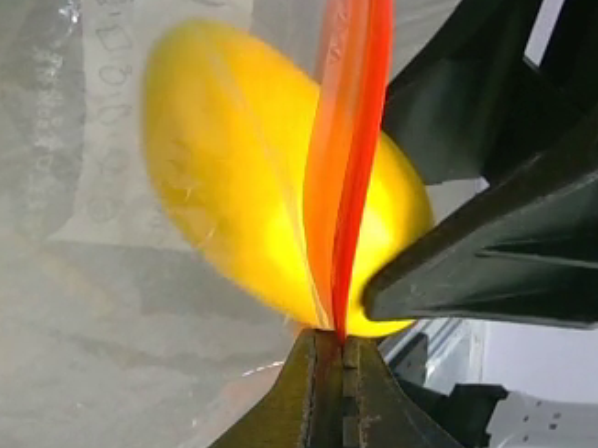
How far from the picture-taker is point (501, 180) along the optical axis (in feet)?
0.64

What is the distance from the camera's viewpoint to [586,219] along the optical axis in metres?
0.20

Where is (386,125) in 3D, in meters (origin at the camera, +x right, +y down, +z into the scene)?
(0.028, -0.032, 0.234)

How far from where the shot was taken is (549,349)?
935 millimetres

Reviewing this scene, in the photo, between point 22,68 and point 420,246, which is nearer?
point 420,246

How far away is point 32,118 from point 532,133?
0.729 feet

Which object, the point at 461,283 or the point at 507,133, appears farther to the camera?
the point at 507,133

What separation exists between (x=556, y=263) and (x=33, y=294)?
25.6 cm

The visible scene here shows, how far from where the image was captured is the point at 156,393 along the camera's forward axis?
0.43 m

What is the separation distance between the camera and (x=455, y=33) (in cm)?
23.0

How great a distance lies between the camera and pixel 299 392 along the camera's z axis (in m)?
0.10

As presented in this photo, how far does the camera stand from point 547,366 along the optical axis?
3.097 ft

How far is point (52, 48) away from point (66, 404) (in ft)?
0.60

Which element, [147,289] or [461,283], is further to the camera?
[147,289]

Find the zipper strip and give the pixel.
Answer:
[358,100]

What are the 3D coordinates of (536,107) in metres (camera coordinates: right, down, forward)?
(0.078, -0.038, 0.233)

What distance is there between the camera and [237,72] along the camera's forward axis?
0.20 m

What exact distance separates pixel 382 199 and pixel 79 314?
0.785ft
